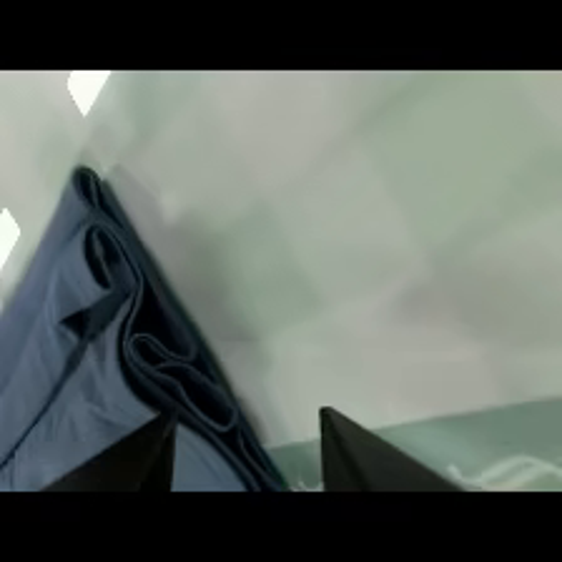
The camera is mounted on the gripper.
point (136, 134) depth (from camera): 22 cm
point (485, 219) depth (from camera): 14 cm
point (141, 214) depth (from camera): 24 cm
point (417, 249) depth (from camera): 15 cm
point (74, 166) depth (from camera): 26 cm
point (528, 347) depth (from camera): 14 cm
